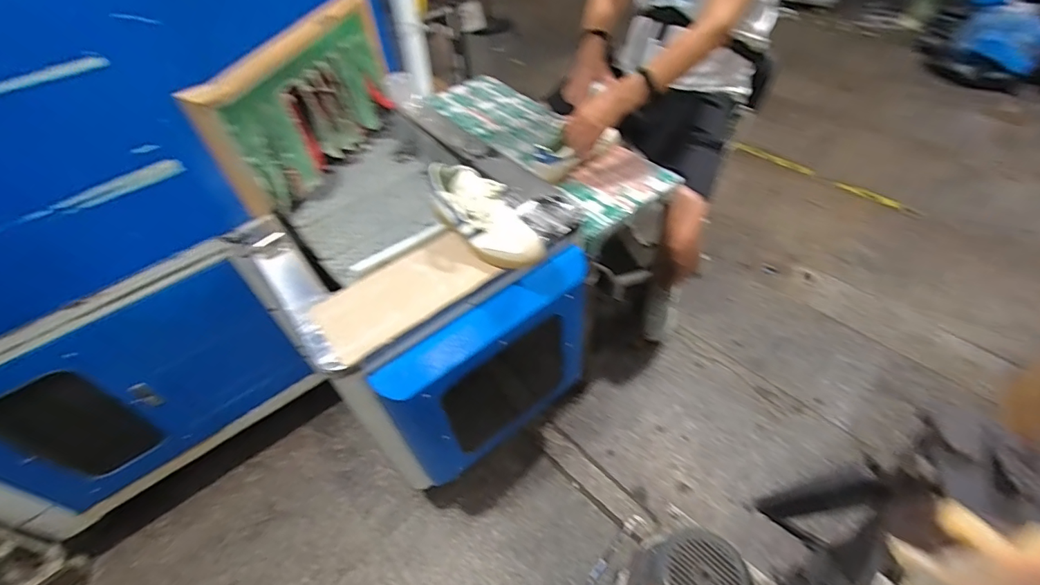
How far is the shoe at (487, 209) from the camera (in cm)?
93.3
